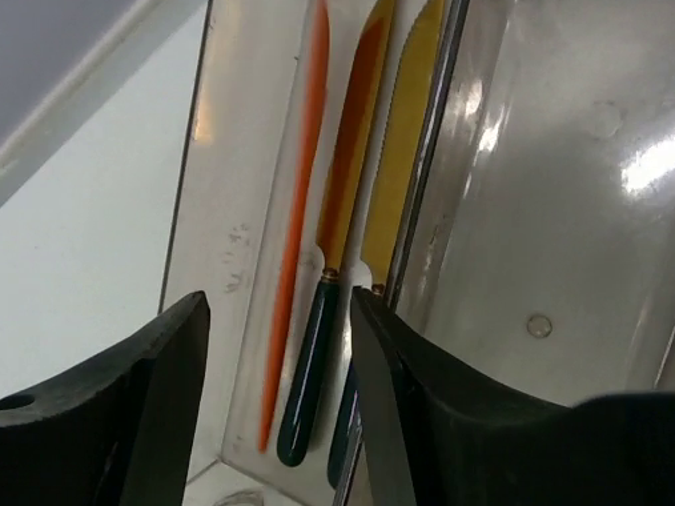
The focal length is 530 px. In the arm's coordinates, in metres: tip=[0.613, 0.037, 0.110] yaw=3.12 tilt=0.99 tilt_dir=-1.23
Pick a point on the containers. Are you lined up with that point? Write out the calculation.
Containers: pixel (219, 177)
Spot straight below the gripper: (369, 285)
Gap right in the picture ≈ -0.071 m
Gap up in the picture ≈ 0.047 m
Picture right, in the arm's axes = (cos(yaw), sin(yaw)) = (cos(3.12), sin(3.12)) = (-1.000, 0.022)
Picture up, in the arm's axes = (-sin(yaw), cos(yaw)) = (-0.022, -1.000)
Move = gap right × picture right + gap up × picture up = -0.071 × (-1.000, 0.022) + 0.047 × (-0.022, -1.000) = (0.070, -0.049) m
Target = tip + move = (0.613, 0.037) + (0.070, -0.049) = (0.683, -0.012) m
Distance to move = √(0.070² + (-0.049)²) = 0.085 m
Lined up (within 0.02 m)? 0.085 ≥ 0.02, so no
